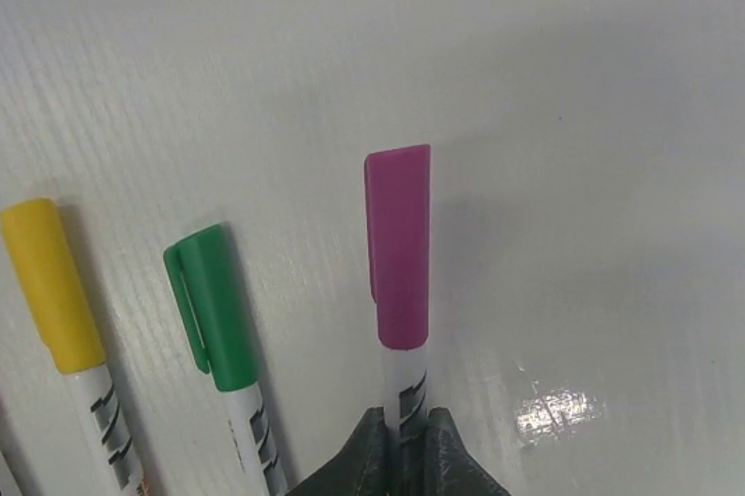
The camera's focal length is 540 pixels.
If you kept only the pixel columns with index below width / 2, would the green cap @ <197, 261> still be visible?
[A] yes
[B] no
A
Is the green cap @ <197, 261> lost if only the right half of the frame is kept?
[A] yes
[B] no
A
